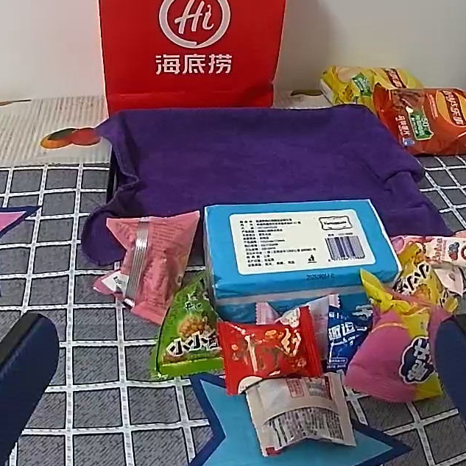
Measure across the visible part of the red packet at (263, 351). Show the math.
Actual size ≈ 7.0 cm
Endpoints: (223, 359), (317, 341)
Size in pixels = √((317 - 223)² + (359 - 341)²) = 96 px
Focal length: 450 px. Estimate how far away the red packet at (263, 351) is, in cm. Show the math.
Depth = focal length × actual size / size in pixels = 450 × 7.0 / 96 = 32.8 cm
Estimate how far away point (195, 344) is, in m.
0.317
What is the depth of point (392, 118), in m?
0.585
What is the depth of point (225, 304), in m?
0.344
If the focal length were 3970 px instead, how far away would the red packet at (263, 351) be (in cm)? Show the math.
Depth = focal length × actual size / size in pixels = 3970 × 7.0 / 96 = 289.5 cm
